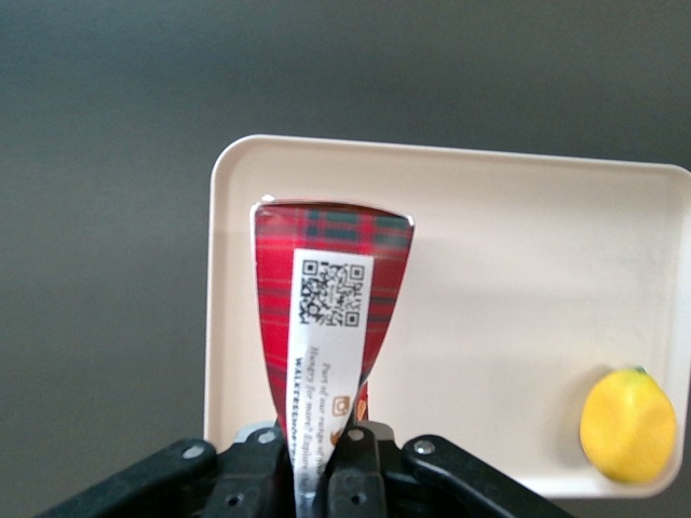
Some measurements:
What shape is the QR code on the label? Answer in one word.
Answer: Square
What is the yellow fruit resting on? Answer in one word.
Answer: Tray
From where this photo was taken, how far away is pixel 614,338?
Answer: 336mm.
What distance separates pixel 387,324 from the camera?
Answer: 104mm.
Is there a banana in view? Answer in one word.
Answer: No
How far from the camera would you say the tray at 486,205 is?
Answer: 323mm.
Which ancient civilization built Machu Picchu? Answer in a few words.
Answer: The Inca
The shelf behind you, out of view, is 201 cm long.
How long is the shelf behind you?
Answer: 201 cm
